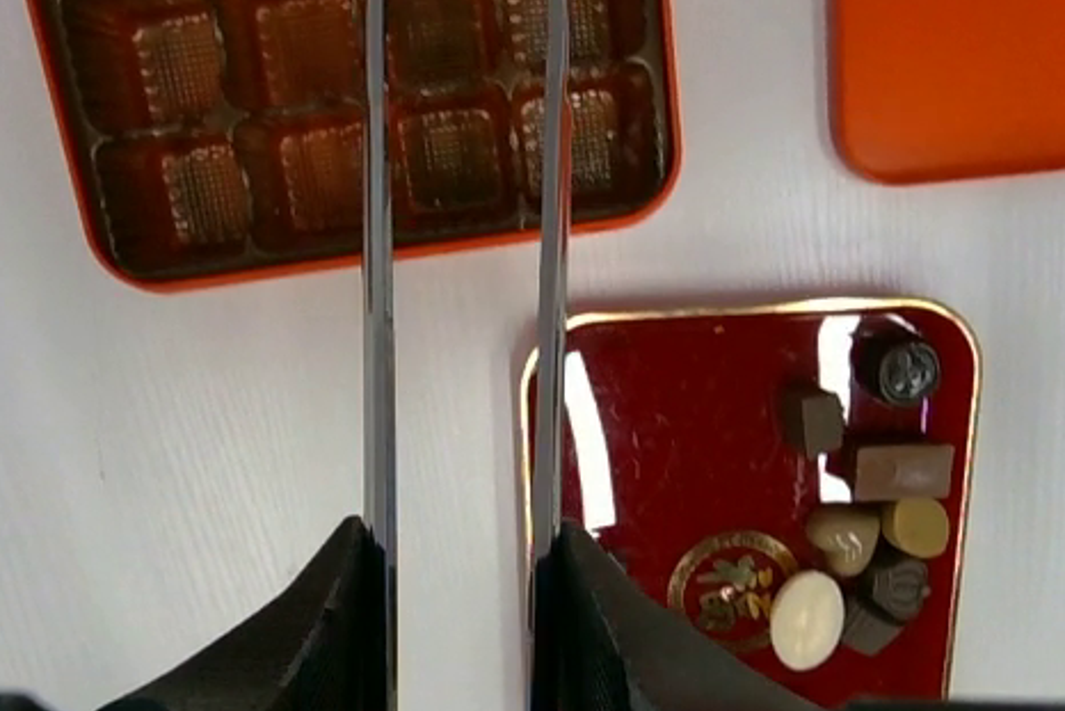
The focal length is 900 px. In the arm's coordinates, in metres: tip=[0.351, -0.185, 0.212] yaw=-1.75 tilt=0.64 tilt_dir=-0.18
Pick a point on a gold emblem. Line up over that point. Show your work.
Gold emblem: at (725, 584)
Where the gripper would land: (466, 359)
Offset right in the picture ≈ 0.105 m
Offset up in the picture ≈ -0.092 m
Picture right, in the arm's axes = (cos(yaw), sin(yaw)) = (cos(-1.75), sin(-1.75)) = (-0.178, -0.984)
Picture up, in the arm's axes = (-sin(yaw), cos(yaw)) = (0.984, -0.178)
Move = offset right · picture right + offset up · picture up = 0.105 · (-0.178, -0.984) + (-0.092) · (0.984, -0.178) = (-0.109, -0.087) m
New position = tip + move = (0.351, -0.185) + (-0.109, -0.087) = (0.242, -0.272) m
Distance to move = √((-0.109)² + (-0.087)²) = 0.139 m
Lined up to begin with (within 0.02 m)? 0.139 ≥ 0.02, so no
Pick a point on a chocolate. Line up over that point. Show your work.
Chocolate: at (894, 472)
Where the gripper would land: (466, 359)
Offset right in the picture ≈ 0.160 m
Offset up in the picture ≈ -0.039 m
Picture right, in the arm's axes = (cos(yaw), sin(yaw)) = (cos(-1.75), sin(-1.75)) = (-0.178, -0.984)
Picture up, in the arm's axes = (-sin(yaw), cos(yaw)) = (0.984, -0.178)
Move = offset right · picture right + offset up · picture up = 0.160 · (-0.178, -0.984) + (-0.039) · (0.984, -0.178) = (-0.067, -0.150) m
New position = tip + move = (0.351, -0.185) + (-0.067, -0.150) = (0.284, -0.335) m
Distance to move = √((-0.067)² + (-0.150)²) = 0.164 m
Lined up to begin with (within 0.02 m)? 0.164 ≥ 0.02, so no
